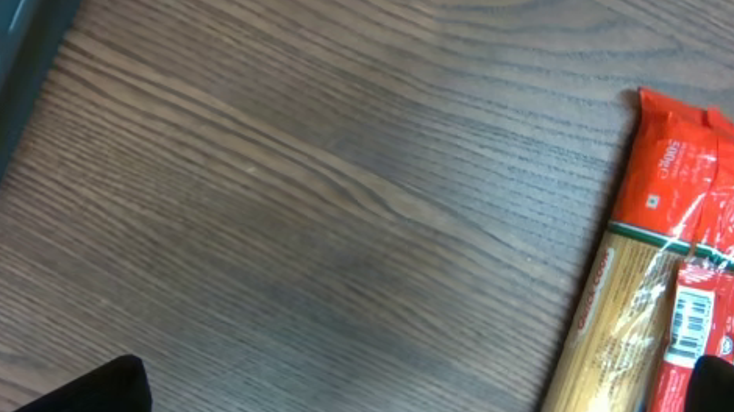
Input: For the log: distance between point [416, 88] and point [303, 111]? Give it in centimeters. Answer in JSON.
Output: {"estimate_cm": 5.7}
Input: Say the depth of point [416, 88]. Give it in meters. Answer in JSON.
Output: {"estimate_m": 0.250}
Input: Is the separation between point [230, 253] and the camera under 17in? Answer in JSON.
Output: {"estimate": true}
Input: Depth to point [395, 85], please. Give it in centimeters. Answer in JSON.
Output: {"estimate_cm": 25.1}
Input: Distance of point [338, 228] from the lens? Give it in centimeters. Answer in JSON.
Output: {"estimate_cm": 25.7}
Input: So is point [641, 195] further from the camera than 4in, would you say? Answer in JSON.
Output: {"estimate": true}
